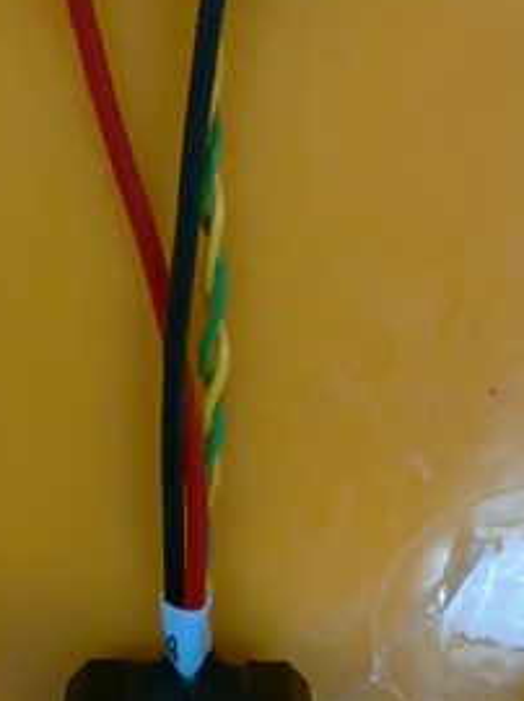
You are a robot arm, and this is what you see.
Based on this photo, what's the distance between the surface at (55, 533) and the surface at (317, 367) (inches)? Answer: 1.2 inches
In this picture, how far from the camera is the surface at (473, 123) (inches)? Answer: 3.3 inches
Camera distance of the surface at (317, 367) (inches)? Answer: 3.7 inches
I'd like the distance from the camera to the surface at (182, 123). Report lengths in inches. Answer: 3.2 inches
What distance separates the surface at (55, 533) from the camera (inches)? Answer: 3.9 inches
